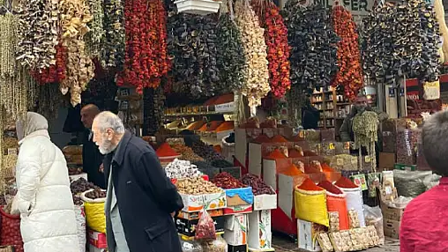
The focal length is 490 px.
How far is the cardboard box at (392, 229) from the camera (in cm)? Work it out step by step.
Edges: (392, 219), (392, 239)
Actual span ~ 27.0 cm
Span in the image = 239 - 219 = 20 px
Distance from the camera = focal length * actual span / span in the image = 490 * 27.0 / 20 = 661.5 cm
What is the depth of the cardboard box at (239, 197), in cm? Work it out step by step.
Edges: (225, 198), (253, 195)
Actual span ~ 30.1 cm
Span in the image = sqrt((253 - 225)**2 + (198 - 195)**2) = 28 px
Distance from the camera = focal length * actual span / span in the image = 490 * 30.1 / 28 = 526.8 cm
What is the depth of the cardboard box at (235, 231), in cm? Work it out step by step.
Edges: (236, 214), (236, 245)
Actual span ~ 34.4 cm
Span in the image = 245 - 214 = 31 px
Distance from the camera = focal length * actual span / span in the image = 490 * 34.4 / 31 = 543.7 cm
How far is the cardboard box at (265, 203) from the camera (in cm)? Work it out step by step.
Edges: (253, 202), (277, 202)
Actual span ~ 26.5 cm
Span in the image = 277 - 253 = 24 px
Distance from the camera = focal length * actual span / span in the image = 490 * 26.5 / 24 = 541.0 cm
